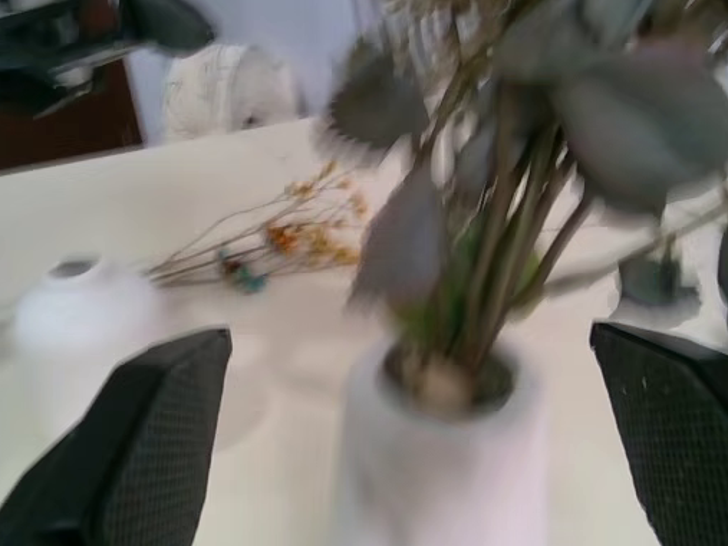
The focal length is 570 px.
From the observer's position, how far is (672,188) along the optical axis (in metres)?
0.10

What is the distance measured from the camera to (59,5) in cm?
24.2

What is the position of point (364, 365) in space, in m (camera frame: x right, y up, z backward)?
(0.000, -0.023, -0.138)

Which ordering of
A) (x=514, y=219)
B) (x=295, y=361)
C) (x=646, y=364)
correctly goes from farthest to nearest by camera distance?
1. (x=295, y=361)
2. (x=514, y=219)
3. (x=646, y=364)

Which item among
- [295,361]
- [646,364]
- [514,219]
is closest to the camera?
[646,364]

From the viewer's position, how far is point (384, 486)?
0.13 meters

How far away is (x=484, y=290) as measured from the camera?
0.13 metres

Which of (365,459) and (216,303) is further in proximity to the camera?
(216,303)

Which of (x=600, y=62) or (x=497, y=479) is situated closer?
(x=600, y=62)

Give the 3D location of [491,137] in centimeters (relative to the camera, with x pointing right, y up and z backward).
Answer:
(2.5, 2.6, -11.0)

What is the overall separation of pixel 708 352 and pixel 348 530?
11.0 centimetres

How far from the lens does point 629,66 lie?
0.09m

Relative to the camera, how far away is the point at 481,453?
0.403 ft

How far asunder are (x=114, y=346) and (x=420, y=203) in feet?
0.68

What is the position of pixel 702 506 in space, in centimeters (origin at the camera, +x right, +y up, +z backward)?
(4.3, -3.0, -7.0)

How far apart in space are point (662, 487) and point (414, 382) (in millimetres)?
62

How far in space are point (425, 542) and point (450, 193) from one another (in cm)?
8.3

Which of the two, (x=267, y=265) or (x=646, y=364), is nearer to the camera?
(x=646, y=364)

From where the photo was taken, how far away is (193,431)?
81 mm

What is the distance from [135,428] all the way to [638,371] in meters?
0.07

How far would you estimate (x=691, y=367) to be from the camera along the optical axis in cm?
7.4

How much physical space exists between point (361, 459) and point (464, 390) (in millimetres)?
32

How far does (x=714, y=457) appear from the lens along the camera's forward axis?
68mm
